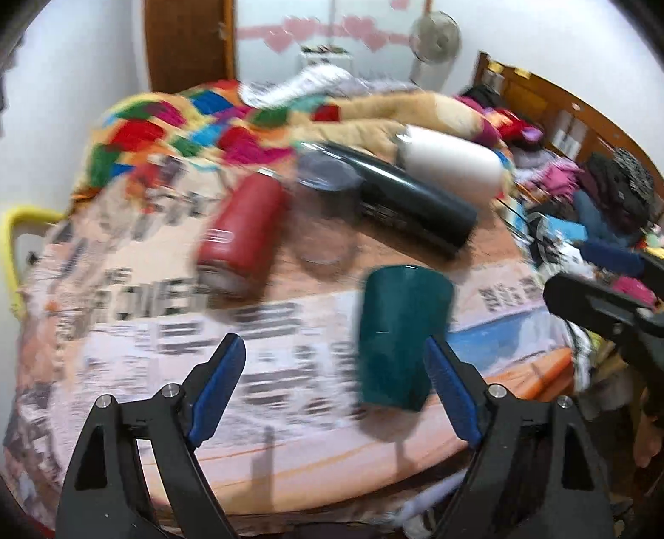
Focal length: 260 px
camera depth of the point at <164, 238> (centimeters) ... 25.3
the teal cup seen at <400, 338> ↔ the point at <324, 420> distance (centimeters) ... 8.3
measured depth of the point at <369, 275> (centimeters) ... 17.0
Euclidean distance the point at <433, 290> to the point at <452, 452> (centimeters) ... 13.1
line length the point at <369, 275> to the point at <256, 442> (centimeters) ... 14.2
Distance (the point at <297, 315>, the point at <164, 238>) (centimeters) ... 18.4
the teal cup seen at <400, 338> z distance from camera (centimeters) ... 14.1
sensor-to-point at <324, 420> distance (centimeters) ... 16.2
